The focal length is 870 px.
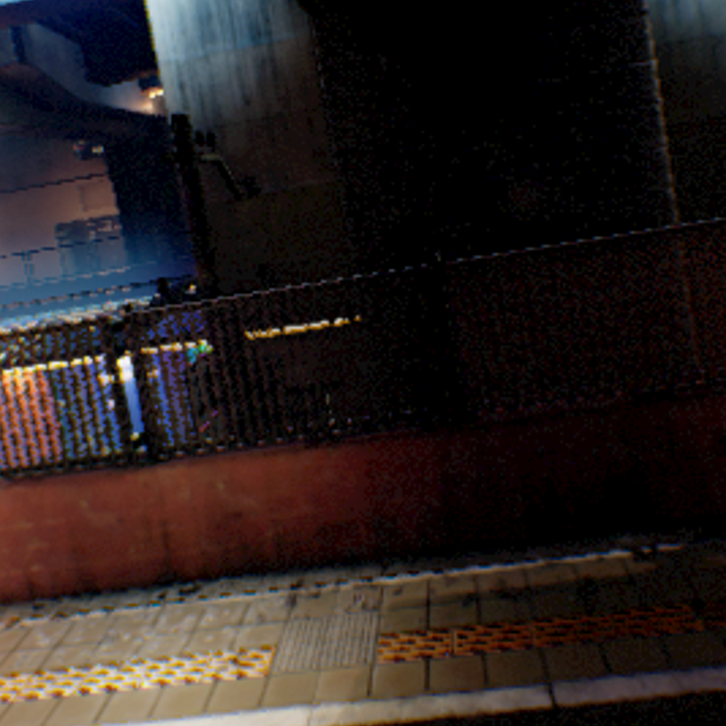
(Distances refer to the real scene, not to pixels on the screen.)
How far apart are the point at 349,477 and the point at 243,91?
12.3 m

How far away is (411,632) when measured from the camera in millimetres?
6030

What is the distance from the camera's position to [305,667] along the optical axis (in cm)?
585

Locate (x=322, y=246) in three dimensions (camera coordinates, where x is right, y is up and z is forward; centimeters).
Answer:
(-88, 249, 1775)

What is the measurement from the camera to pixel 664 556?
648cm

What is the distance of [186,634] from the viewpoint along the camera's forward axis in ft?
21.4

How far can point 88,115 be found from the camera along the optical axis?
31385 mm

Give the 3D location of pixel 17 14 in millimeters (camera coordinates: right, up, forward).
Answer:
(-7709, 7761, 18222)

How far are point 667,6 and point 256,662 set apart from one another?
1496 centimetres

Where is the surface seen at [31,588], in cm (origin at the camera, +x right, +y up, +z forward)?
(-274, -180, 741)

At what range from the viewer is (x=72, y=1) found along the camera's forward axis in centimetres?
1786

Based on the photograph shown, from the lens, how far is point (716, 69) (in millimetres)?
16346

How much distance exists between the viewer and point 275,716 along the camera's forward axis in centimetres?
540

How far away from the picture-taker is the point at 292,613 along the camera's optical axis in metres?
6.58
